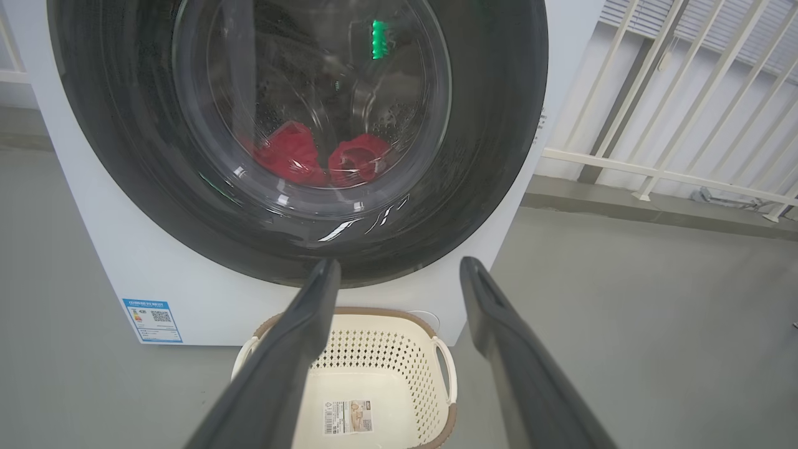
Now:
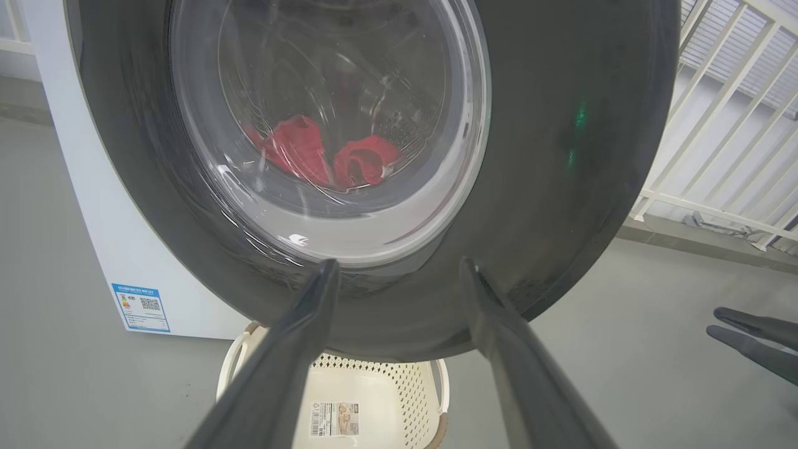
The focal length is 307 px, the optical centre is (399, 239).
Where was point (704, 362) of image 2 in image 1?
[719, 338]
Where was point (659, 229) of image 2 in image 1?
[666, 208]
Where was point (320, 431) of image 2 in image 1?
[334, 429]
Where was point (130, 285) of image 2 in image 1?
[140, 299]
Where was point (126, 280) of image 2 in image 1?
[135, 295]
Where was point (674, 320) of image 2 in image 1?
[687, 298]
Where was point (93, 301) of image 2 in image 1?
[106, 317]
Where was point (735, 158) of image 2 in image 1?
[739, 129]
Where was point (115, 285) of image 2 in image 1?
[125, 300]
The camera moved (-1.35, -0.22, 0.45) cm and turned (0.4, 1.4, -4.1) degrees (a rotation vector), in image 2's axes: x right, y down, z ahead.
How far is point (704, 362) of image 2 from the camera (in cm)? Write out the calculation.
In image 1: (719, 338)
Lens distortion: too large to triangulate
Estimated depth ~ 92.5 cm
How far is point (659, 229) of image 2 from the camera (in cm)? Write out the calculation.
In image 1: (666, 208)
Lens distortion: small
With the camera's turn undone = (666, 208) rotated by (-0.4, -1.4, 4.1) degrees = (654, 229)
Shift in x = 654 - 659 = -5 px, too small to triangulate
Estimated depth ~ 145.5 cm
